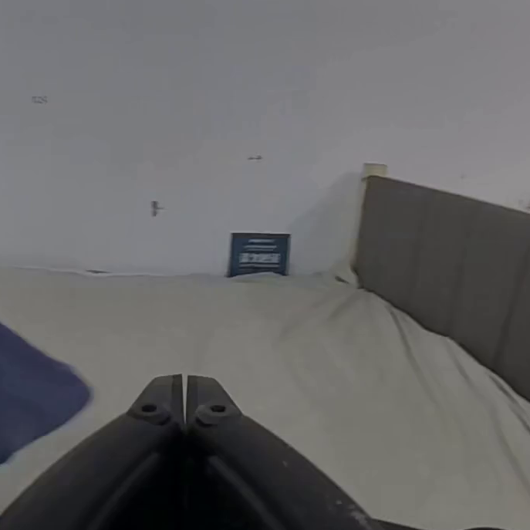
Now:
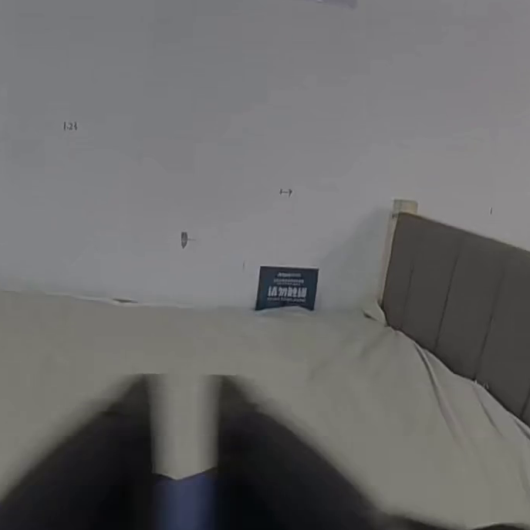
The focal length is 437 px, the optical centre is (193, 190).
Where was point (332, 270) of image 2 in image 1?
[303, 234]
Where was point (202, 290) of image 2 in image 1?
[175, 258]
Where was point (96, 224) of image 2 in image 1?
[67, 196]
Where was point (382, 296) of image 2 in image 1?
[354, 259]
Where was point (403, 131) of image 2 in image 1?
[371, 97]
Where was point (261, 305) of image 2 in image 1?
[233, 272]
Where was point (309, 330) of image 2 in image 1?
[281, 293]
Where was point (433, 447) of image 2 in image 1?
[406, 402]
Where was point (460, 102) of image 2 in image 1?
[429, 68]
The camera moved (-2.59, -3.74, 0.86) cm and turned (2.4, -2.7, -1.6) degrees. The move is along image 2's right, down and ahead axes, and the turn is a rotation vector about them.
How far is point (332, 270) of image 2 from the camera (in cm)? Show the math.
In image 1: (303, 234)
Lens distortion: too large to triangulate
Depth by eye ~ 124.0 cm
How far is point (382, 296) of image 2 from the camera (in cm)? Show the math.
In image 1: (354, 259)
Lens distortion: too large to triangulate
Depth by eye ~ 115.0 cm
